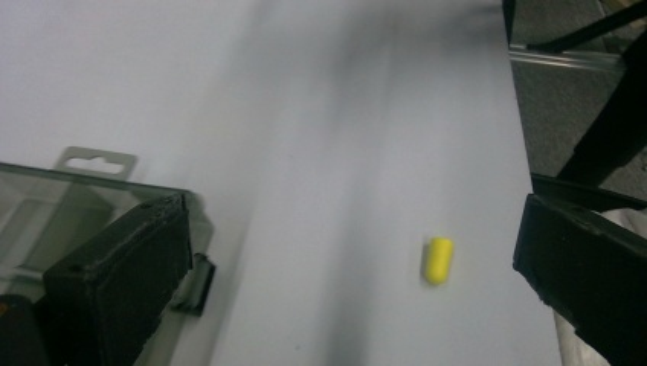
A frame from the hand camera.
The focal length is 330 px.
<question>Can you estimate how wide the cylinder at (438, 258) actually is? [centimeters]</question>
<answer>about 1.3 centimeters</answer>
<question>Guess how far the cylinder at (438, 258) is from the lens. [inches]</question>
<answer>about 7.1 inches</answer>
